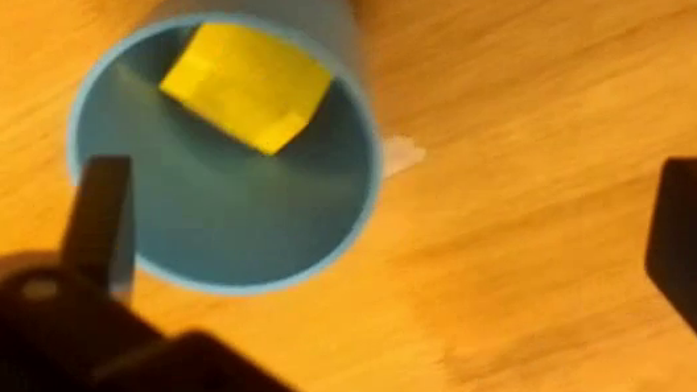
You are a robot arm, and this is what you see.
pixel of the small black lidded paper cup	Not in the image
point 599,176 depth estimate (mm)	320
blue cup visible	Y
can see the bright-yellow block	Y
